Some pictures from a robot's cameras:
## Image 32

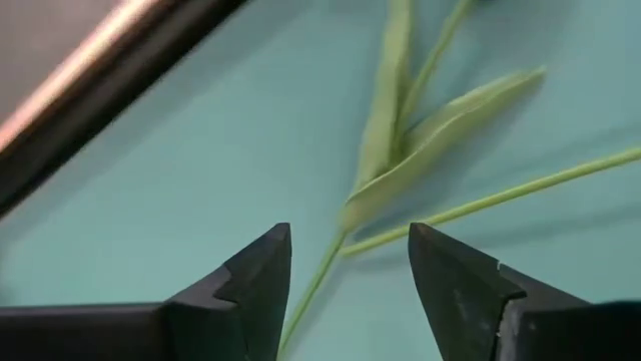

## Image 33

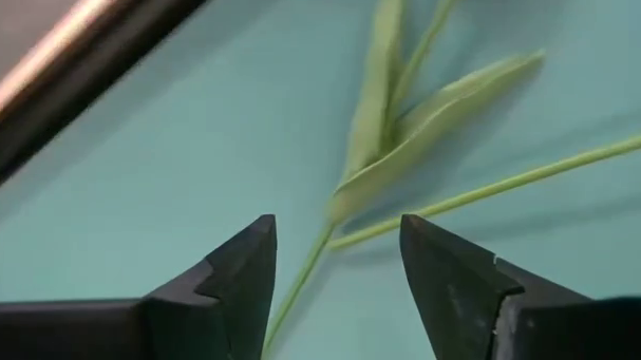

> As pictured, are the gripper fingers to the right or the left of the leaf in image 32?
Left.
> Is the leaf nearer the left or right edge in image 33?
Right.
